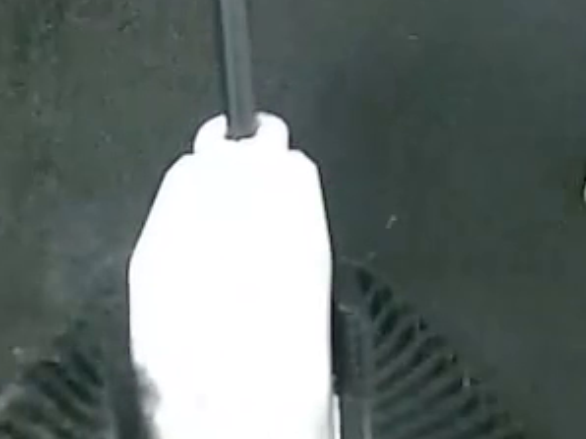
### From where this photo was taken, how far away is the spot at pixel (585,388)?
174 mm.

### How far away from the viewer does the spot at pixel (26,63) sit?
148 mm.

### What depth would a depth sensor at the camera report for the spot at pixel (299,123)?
156 mm.

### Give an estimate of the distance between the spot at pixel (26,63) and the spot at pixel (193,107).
28 mm.

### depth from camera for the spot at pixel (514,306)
169 mm.

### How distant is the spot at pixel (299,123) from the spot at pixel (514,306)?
54 mm.

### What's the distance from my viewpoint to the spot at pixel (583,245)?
168 mm.

